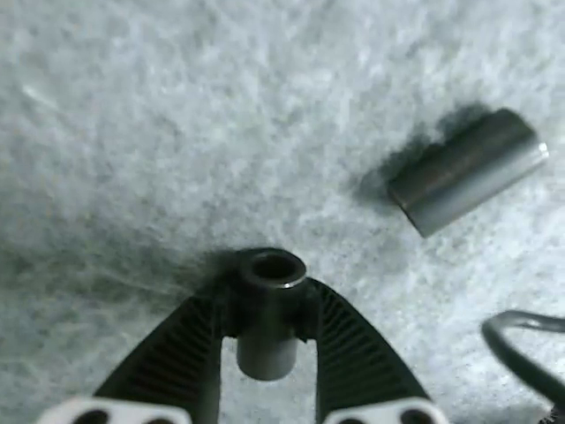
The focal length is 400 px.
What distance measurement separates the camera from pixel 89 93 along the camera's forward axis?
7.7 centimetres

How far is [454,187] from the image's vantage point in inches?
3.71

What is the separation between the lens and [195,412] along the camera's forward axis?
0.08 m

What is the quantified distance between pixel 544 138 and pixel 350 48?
6.4 centimetres

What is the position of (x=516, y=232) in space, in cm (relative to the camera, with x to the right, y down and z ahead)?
(7.4, 0.7, 13.1)

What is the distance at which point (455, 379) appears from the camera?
0.594 ft

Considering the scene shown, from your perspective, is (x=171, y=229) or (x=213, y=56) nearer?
(x=213, y=56)

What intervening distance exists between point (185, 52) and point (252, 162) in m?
0.03

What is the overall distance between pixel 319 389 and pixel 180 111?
2.52 inches

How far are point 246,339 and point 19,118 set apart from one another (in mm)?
72

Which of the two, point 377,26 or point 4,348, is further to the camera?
point 4,348

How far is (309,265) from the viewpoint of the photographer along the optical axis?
117 millimetres

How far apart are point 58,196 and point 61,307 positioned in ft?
0.12

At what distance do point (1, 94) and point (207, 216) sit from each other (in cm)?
4.8

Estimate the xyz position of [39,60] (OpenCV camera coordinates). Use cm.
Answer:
(-4.5, -2.7, 7.2)

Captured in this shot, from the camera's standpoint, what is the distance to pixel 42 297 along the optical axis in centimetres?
10.2

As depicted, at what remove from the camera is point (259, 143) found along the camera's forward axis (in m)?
0.09

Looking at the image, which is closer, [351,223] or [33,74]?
[33,74]

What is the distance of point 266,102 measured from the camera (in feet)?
0.28

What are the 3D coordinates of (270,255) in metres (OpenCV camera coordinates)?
(-0.006, 0.012, 0.108)

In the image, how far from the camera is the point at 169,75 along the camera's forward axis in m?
0.08
